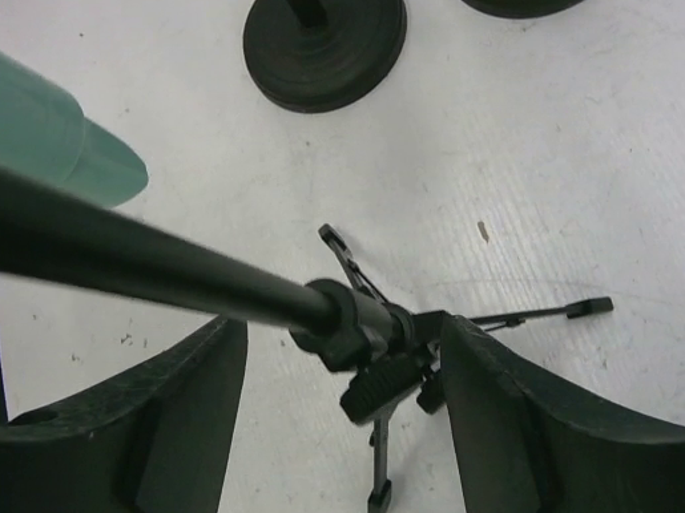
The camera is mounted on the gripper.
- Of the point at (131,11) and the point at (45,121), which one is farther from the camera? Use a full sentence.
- Depth comparison of the point at (45,121) and the point at (131,11): the farther is the point at (131,11).
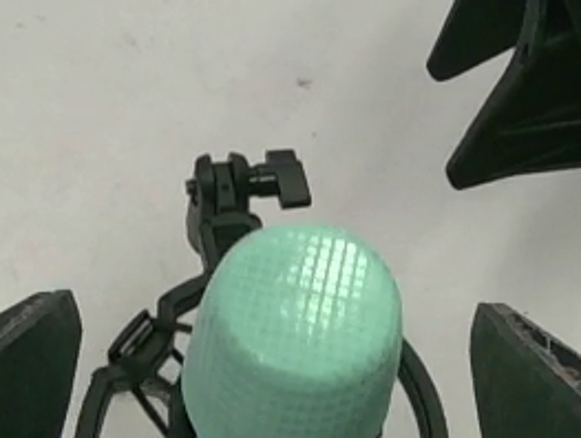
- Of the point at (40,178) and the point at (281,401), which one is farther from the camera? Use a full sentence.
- Depth comparison of the point at (281,401) and the point at (40,178): the farther is the point at (40,178).
